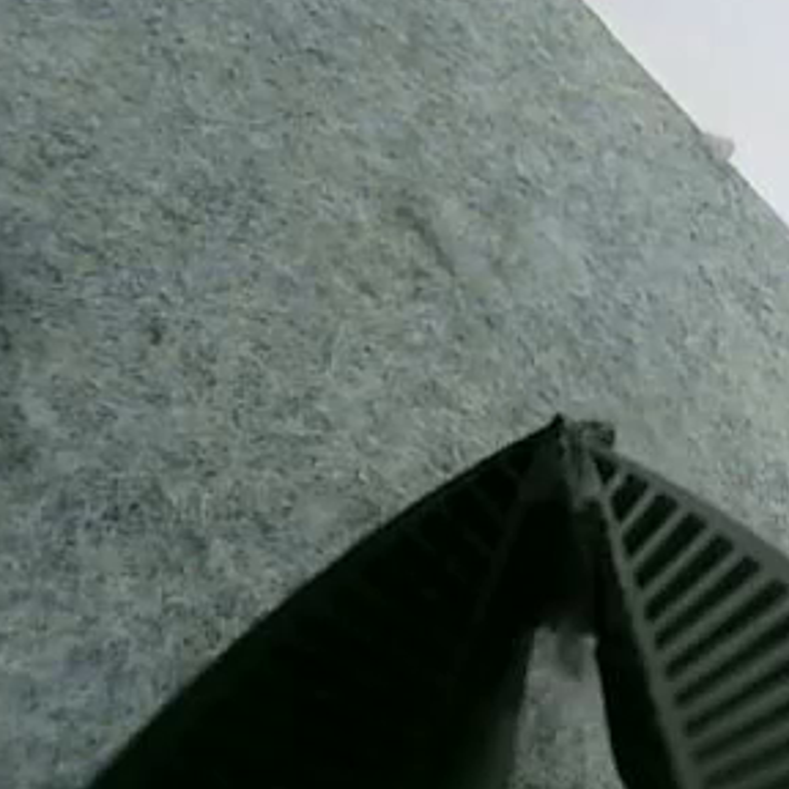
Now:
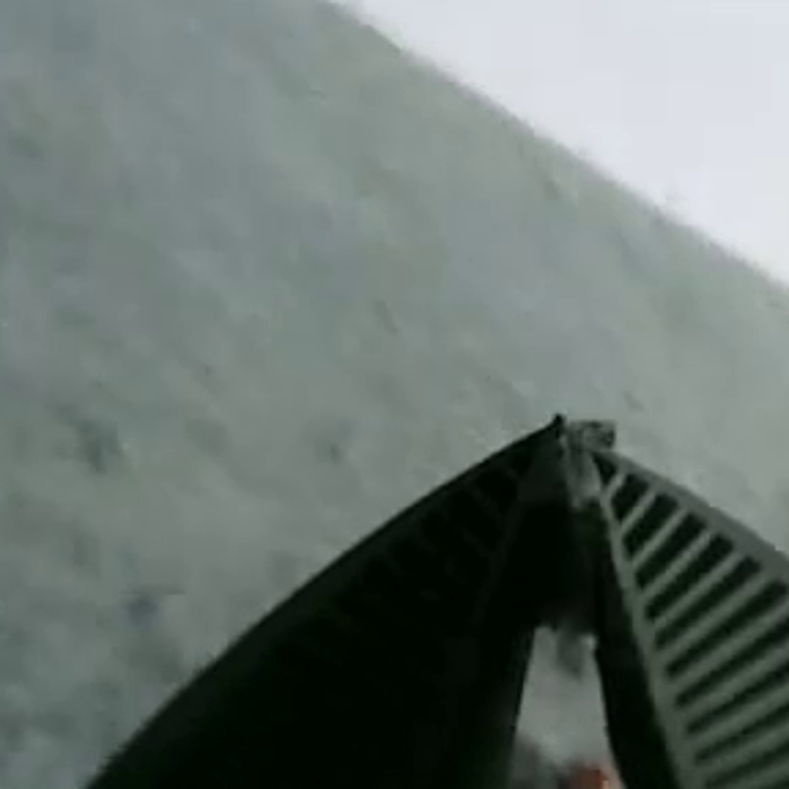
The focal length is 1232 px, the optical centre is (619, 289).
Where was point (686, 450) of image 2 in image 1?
out of view
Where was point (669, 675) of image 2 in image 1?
on the gripper
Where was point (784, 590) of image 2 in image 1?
on the gripper
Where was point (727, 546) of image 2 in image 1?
on the gripper
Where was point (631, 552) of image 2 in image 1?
on the gripper
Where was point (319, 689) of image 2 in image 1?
on the gripper
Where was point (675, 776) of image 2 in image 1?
on the gripper
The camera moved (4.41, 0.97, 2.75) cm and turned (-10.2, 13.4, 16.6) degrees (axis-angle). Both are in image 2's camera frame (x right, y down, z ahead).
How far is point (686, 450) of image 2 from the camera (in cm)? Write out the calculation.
In image 1: out of view, so can't triangulate
Depth by eye ~ 37.9 cm
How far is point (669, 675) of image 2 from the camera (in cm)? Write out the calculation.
In image 1: it moves with the camera, so can't triangulate
Depth by eye ~ 9.7 cm
